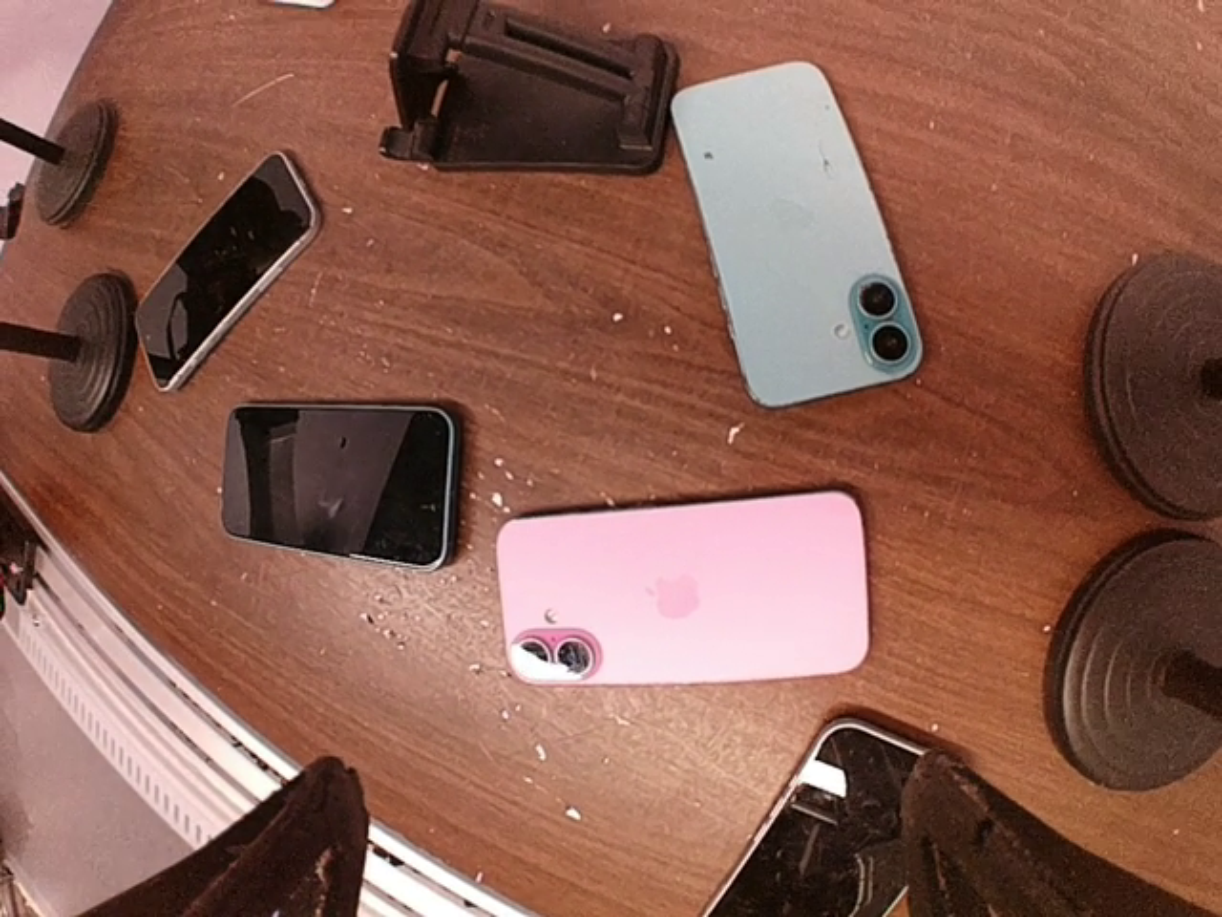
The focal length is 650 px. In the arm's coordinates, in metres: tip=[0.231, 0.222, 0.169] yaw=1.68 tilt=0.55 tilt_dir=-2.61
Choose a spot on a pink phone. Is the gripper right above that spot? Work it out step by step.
Pink phone: pixel (739, 591)
Spot straight below the gripper: (726, 627)
Offset right in the image ~ 0.006 m
Offset up in the image ~ 0.014 m
Image right, in the arm's axes = (cos(yaw), sin(yaw)) = (cos(1.68), sin(1.68)) = (-0.109, 0.994)
Image up, in the arm's axes = (-sin(yaw), cos(yaw)) = (-0.994, -0.109)
Move = offset right * image right + offset up * image up = 0.006 * (-0.109, 0.994) + 0.014 * (-0.994, -0.109) = (-0.015, 0.004) m
New position = tip + move = (0.231, 0.222) + (-0.015, 0.004) = (0.216, 0.226) m
Distance to move = sqrt((-0.015)**2 + 0.004**2) = 0.016 m
Lined up (within 0.02 m)? 0.016 < 0.02, so yes
